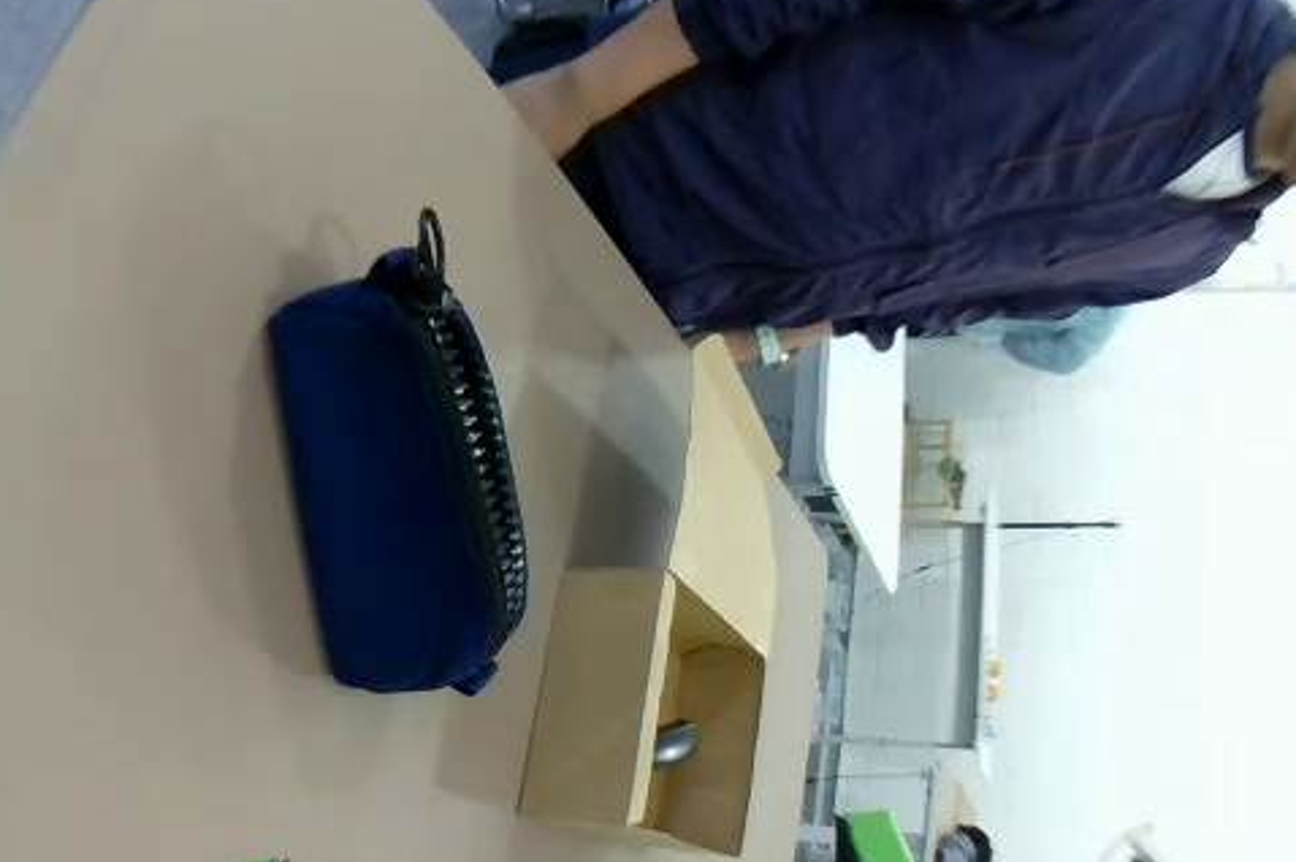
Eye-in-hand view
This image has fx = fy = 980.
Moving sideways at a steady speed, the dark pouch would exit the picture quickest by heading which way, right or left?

left

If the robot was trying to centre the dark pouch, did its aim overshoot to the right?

yes

